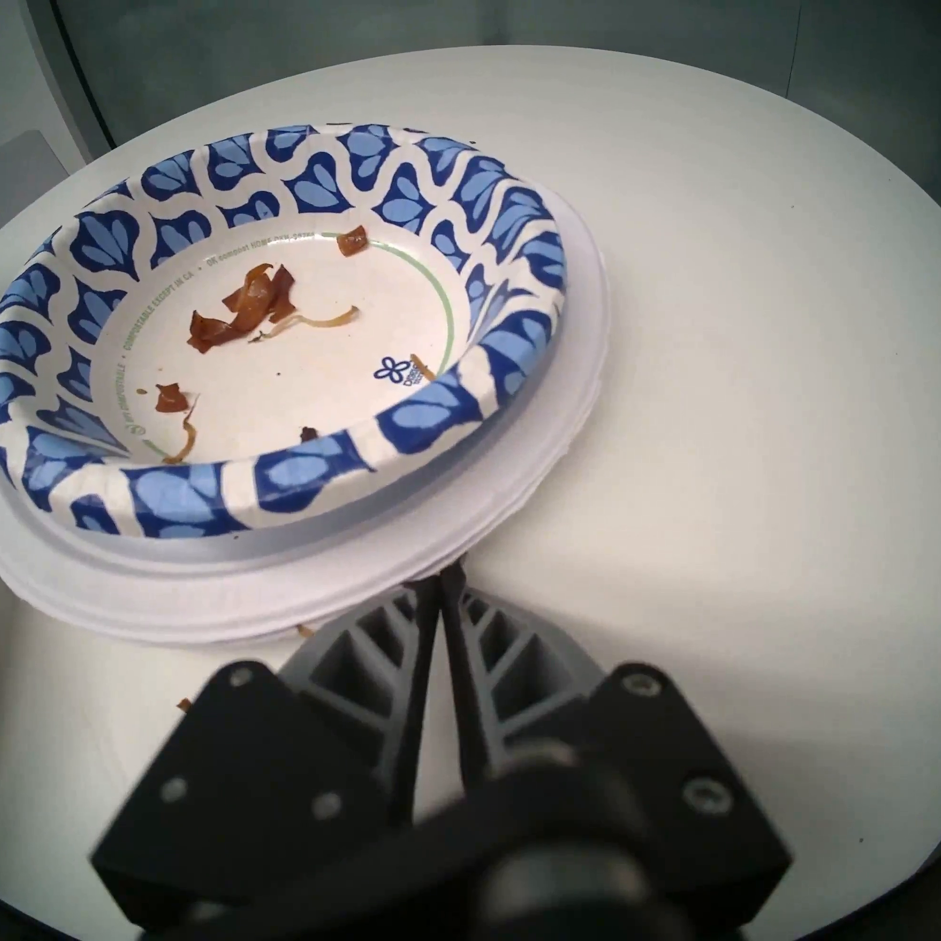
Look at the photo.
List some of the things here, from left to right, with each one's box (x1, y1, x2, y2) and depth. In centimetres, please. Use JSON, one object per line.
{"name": "brown food scrap", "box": [156, 382, 189, 413], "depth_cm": 17.3}
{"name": "brown food scrap", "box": [187, 311, 242, 354], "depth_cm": 19.1}
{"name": "brown food scrap", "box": [222, 263, 275, 336], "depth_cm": 19.9}
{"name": "brown food scrap", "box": [269, 265, 296, 323], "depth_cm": 19.8}
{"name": "brown food scrap", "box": [336, 226, 369, 257], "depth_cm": 21.5}

